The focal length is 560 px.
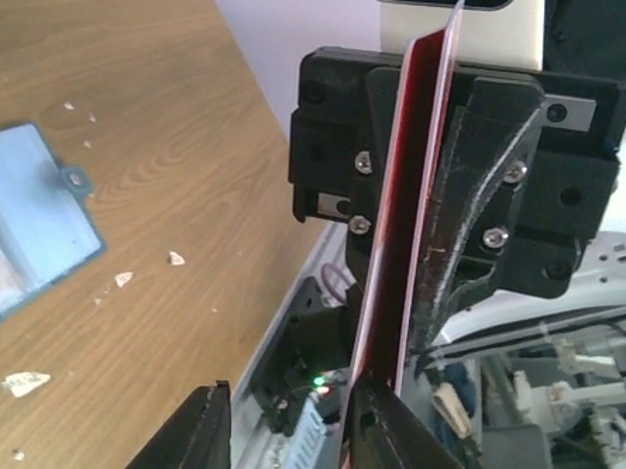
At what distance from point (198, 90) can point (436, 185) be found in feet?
1.661

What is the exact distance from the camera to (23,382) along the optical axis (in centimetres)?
31.2

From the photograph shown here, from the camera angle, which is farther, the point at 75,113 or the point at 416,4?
the point at 75,113

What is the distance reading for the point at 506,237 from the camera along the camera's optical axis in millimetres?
162

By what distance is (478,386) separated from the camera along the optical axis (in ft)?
3.723

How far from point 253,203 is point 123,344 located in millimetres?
266

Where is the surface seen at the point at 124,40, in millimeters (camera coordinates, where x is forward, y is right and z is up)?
(498, -175, 180)

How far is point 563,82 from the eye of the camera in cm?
16.5

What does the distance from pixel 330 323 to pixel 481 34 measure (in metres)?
0.418

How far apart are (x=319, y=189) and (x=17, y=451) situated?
0.236 m

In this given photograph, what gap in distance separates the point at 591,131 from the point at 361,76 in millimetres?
70

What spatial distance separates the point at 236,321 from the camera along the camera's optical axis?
0.517 m

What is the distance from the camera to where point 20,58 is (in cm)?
38.1

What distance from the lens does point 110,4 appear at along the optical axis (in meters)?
0.495

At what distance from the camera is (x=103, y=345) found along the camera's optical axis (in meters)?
0.372

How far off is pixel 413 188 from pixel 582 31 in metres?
0.160

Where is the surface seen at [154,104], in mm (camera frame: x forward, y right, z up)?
(508, -149, 122)

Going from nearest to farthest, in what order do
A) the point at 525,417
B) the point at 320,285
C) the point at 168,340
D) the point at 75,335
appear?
the point at 75,335
the point at 168,340
the point at 320,285
the point at 525,417

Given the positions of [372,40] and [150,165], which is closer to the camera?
[150,165]

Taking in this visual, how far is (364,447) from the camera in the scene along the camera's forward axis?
0.082 m

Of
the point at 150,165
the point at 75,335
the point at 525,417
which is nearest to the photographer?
the point at 75,335

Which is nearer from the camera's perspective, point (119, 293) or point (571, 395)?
point (119, 293)

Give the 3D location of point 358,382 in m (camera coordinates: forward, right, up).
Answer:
(0.092, 0.007, -0.024)
